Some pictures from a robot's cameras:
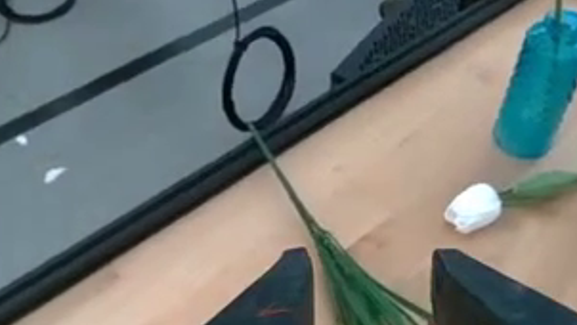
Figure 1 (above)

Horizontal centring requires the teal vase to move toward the left.
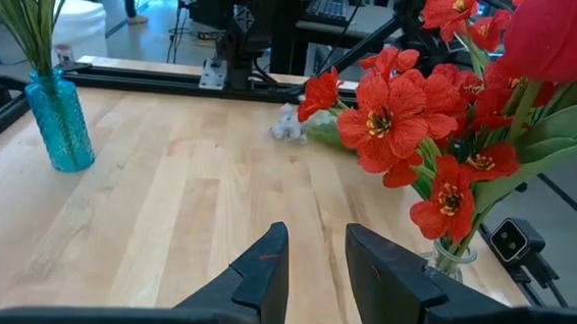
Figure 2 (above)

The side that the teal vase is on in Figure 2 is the left.
